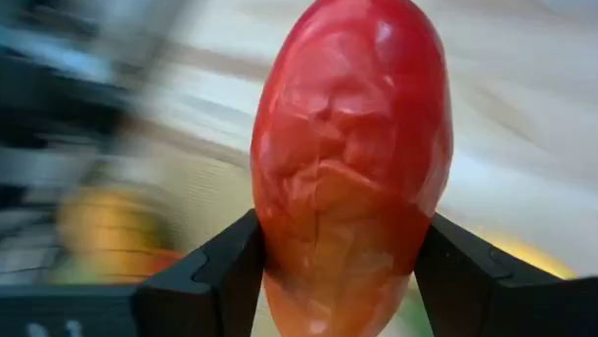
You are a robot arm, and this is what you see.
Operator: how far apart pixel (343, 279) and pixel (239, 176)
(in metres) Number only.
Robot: 0.328
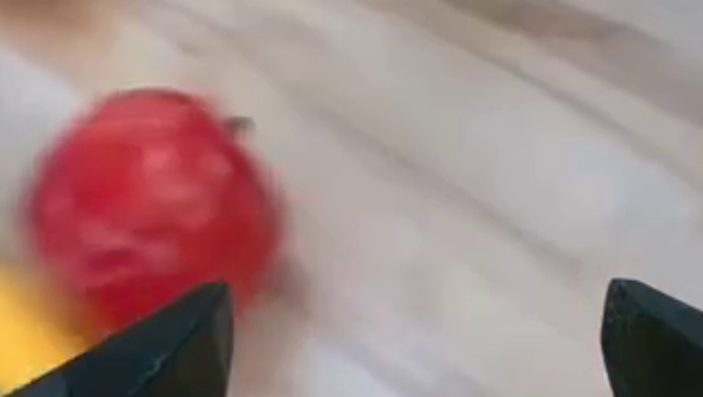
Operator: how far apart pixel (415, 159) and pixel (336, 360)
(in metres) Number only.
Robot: 0.084
